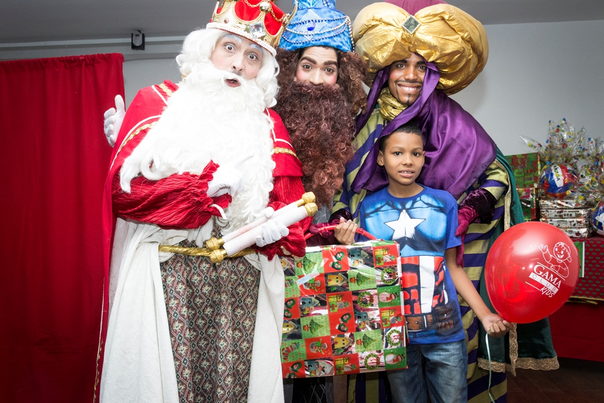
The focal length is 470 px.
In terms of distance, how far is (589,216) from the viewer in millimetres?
4105

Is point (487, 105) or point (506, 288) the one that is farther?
point (487, 105)

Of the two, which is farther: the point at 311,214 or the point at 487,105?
the point at 487,105

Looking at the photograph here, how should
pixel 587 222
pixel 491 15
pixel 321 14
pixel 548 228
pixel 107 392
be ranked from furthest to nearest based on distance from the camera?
1. pixel 491 15
2. pixel 587 222
3. pixel 321 14
4. pixel 548 228
5. pixel 107 392

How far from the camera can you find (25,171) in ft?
13.9

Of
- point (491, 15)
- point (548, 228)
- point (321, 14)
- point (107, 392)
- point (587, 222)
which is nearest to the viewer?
point (107, 392)

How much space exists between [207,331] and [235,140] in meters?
0.83

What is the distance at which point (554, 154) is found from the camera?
4.21m

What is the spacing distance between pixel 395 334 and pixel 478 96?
3981 mm

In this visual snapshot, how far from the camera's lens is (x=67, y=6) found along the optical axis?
4.23 m

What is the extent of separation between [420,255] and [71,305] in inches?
129

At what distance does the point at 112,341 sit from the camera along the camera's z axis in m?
1.88

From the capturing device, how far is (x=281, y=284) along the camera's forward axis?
211 centimetres

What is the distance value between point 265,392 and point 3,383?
115 inches

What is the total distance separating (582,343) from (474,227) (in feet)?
7.21

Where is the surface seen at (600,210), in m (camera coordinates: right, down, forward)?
(2.51, 0.07, 3.96)

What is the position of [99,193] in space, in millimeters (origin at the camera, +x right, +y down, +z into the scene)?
(-1804, -68, 4195)

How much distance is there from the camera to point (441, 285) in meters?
2.40

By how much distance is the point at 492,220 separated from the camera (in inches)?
113

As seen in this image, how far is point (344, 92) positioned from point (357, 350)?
1421 millimetres

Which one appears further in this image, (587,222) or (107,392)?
(587,222)

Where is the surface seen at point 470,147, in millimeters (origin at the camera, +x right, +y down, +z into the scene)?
(982, -312, 2736)

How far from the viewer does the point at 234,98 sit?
2.17 meters
